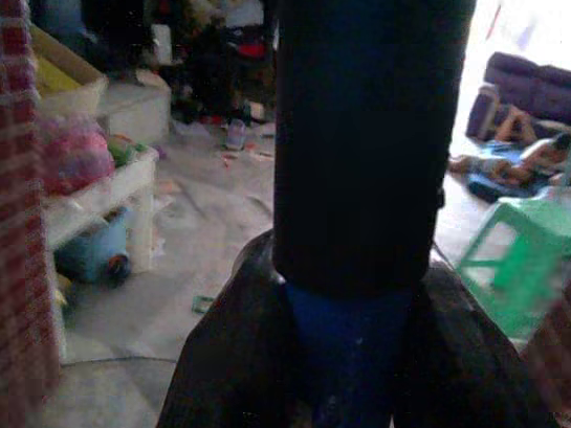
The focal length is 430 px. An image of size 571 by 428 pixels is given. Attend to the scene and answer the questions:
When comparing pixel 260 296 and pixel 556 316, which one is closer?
pixel 260 296

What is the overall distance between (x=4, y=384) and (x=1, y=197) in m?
0.377

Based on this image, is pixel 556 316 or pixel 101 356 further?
pixel 101 356

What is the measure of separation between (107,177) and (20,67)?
41.8 centimetres

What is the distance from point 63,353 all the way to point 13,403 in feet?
0.666

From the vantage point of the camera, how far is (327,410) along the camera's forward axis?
7.2cm

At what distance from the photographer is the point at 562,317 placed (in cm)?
65.5

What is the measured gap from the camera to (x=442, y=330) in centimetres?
6.2

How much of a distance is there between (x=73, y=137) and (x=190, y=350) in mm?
1003

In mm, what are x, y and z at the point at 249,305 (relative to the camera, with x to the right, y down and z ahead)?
(-5, 14, 64)

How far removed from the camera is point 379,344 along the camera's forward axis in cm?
6.7

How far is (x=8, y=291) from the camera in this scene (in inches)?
29.01

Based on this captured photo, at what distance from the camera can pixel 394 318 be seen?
0.217 ft

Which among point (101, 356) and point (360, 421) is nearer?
point (360, 421)

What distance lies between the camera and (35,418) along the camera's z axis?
90.9cm

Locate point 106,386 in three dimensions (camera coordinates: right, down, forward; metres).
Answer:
(-0.424, 0.409, 1.006)

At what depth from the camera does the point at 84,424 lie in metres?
0.920

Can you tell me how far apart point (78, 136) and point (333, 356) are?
3.340 ft

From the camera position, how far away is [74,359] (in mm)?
1055

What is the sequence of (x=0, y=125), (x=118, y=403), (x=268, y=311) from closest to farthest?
(x=268, y=311) < (x=0, y=125) < (x=118, y=403)

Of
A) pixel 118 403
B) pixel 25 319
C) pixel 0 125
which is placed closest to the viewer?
pixel 0 125

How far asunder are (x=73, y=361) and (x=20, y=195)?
1.737 ft

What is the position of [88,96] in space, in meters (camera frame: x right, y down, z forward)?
(-0.514, -0.305, 1.127)
